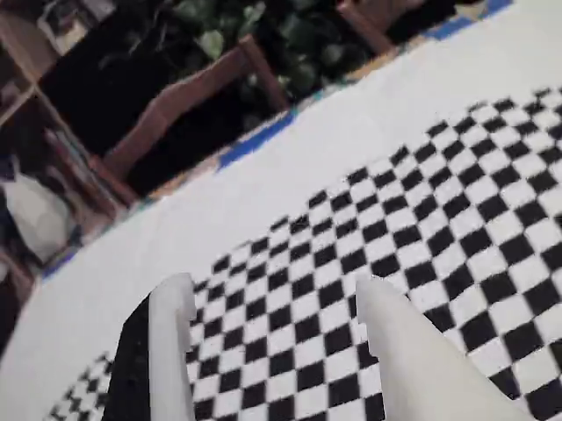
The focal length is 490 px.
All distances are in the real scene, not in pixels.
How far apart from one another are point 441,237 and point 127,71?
89.5 centimetres

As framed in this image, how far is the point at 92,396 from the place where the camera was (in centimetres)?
34.9

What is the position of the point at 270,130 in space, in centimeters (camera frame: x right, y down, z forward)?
(-5.7, -9.8, 61.1)

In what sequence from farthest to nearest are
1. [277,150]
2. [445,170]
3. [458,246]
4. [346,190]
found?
[277,150], [346,190], [445,170], [458,246]

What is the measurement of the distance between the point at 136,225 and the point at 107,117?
534 millimetres

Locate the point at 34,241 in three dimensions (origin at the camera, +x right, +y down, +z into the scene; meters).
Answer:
(-0.790, 0.098, 1.131)

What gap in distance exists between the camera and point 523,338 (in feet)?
0.719

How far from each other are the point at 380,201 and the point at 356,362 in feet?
0.482

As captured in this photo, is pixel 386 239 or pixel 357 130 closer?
pixel 386 239

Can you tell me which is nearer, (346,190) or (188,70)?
(346,190)

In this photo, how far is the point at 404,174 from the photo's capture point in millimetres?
389

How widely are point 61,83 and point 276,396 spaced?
104.2cm

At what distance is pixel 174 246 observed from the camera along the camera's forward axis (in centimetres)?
50.9

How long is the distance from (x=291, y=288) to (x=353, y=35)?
0.800 meters

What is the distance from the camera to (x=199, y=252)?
0.469 meters

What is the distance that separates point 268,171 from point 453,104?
0.707 feet

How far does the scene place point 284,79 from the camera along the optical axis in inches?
39.90

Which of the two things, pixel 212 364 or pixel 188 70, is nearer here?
pixel 212 364

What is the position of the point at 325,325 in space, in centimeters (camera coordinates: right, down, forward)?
(0.6, 7.7, 30.3)

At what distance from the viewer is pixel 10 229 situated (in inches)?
42.68

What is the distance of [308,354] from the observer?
290 millimetres

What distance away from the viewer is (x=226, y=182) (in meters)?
0.566

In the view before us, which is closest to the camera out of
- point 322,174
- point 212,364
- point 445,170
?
point 212,364
